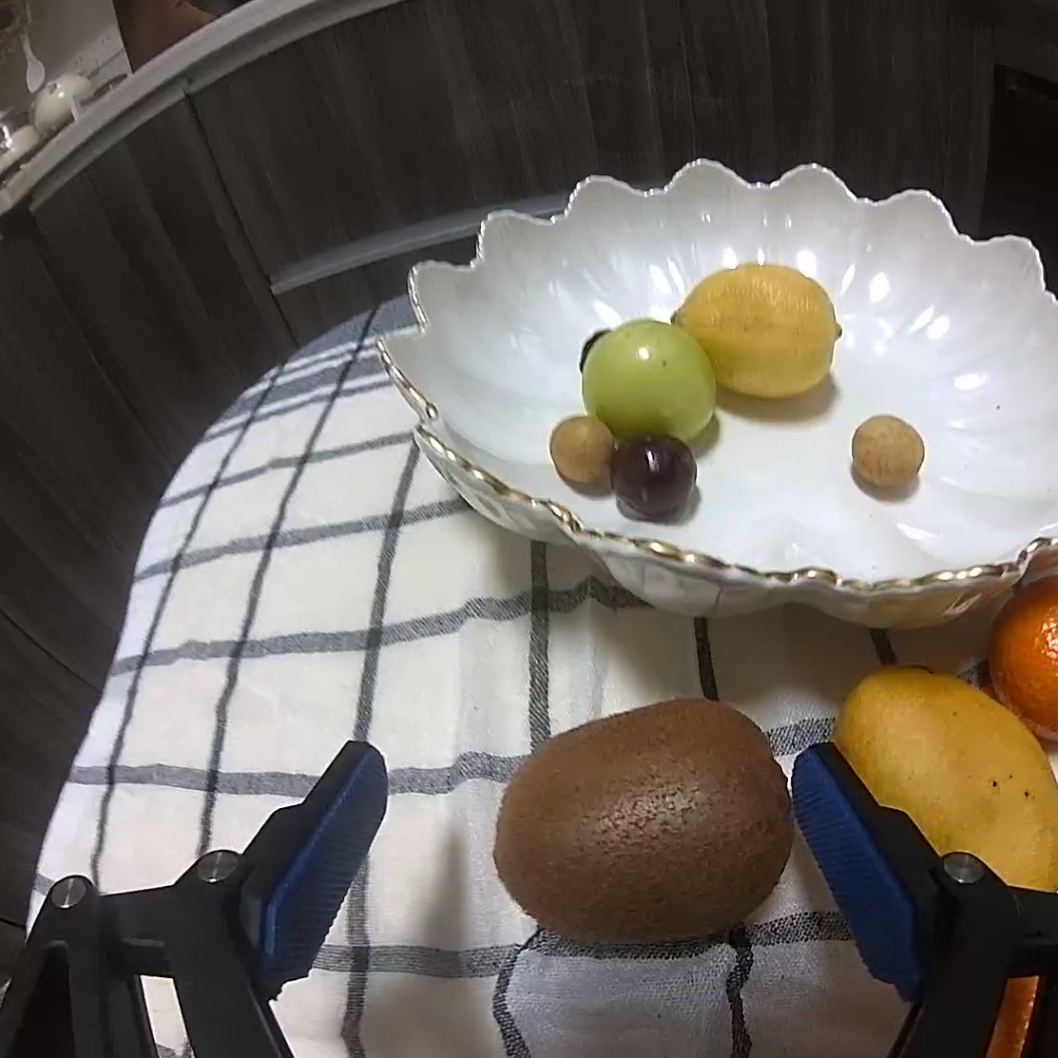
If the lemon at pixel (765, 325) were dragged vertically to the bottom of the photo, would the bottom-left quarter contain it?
no

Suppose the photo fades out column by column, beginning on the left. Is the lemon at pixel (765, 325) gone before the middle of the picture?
no

